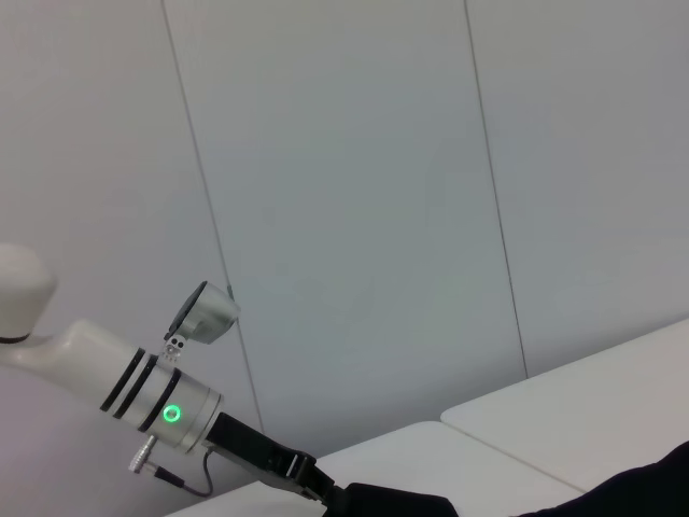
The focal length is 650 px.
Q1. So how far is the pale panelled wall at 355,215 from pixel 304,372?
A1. 212 millimeters

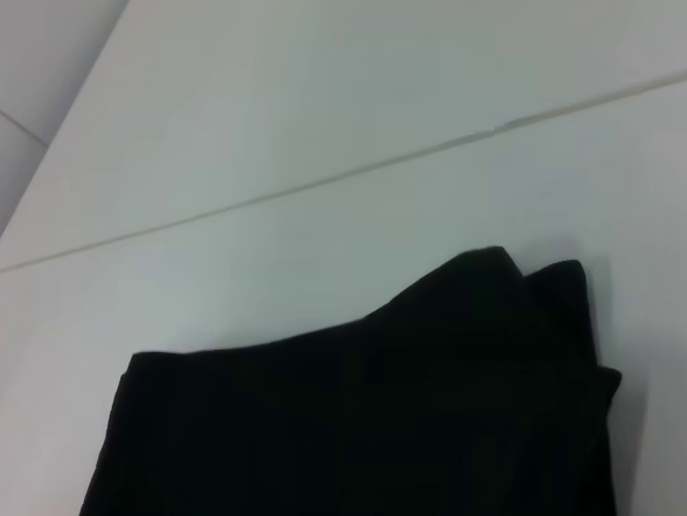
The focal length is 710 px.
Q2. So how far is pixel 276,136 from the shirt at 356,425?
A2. 259 millimeters

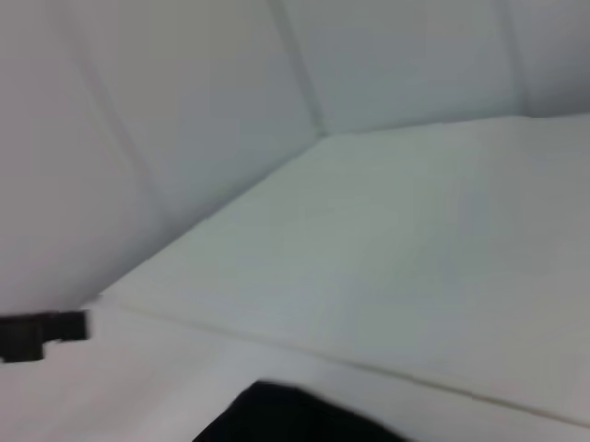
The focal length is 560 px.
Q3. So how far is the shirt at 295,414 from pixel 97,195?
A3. 551 millimeters

